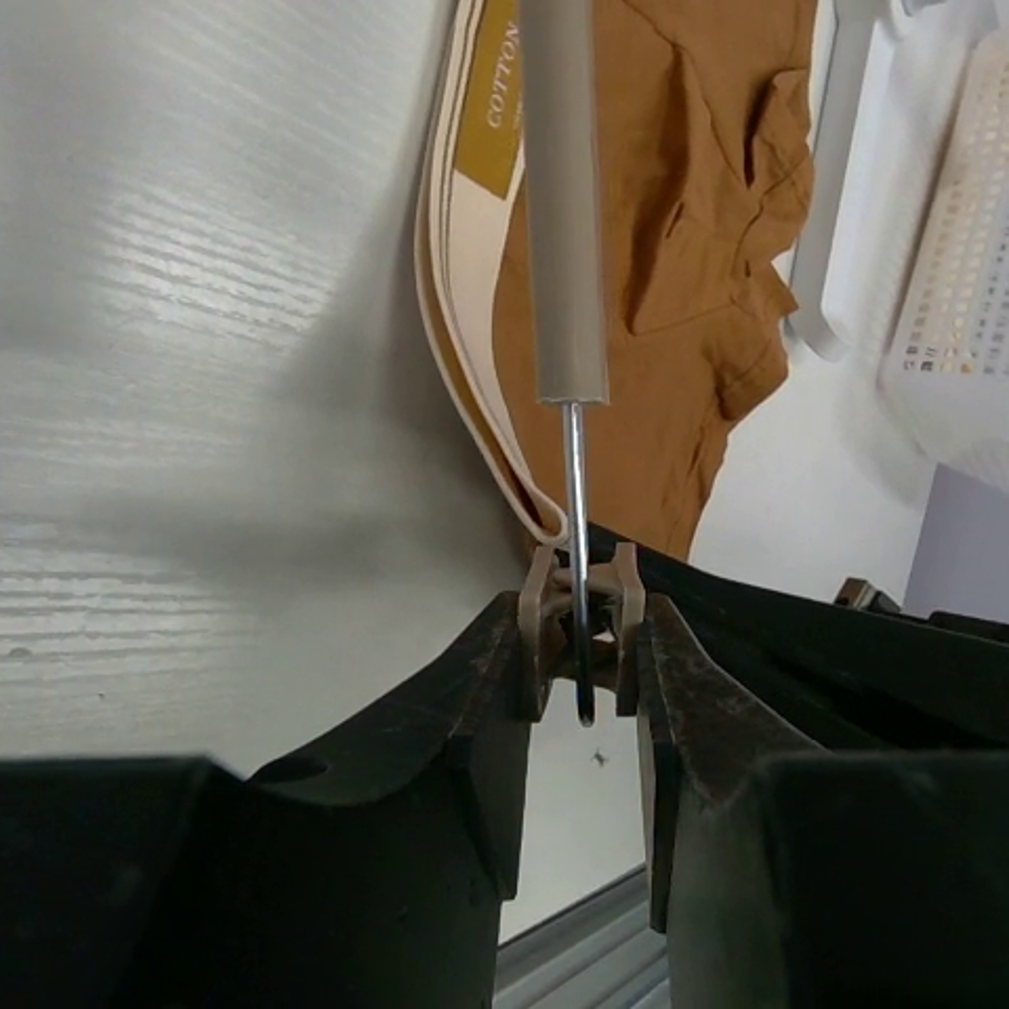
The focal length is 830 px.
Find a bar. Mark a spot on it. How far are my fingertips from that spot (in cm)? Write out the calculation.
Where the fingertips would meet: pixel (583, 606), depth ≈ 14.9 cm
Bar: pixel (562, 190), depth ≈ 11.6 cm
Ahead = object depth - fingertip depth = 11.6 - 14.9 = -3.3 cm
Right of the fingertips ≈ -0.2 cm
Down from the fingertips ≈ -6.2 cm
Straight-line distance = sqrt(ahead^2 + right^2 + down^2) = sqrt((-3.3)^2 + (-0.2)^2 + (-6.2)^2) = 7.0 cm
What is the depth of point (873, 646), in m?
0.177
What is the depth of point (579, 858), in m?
0.368
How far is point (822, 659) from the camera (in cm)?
18.0
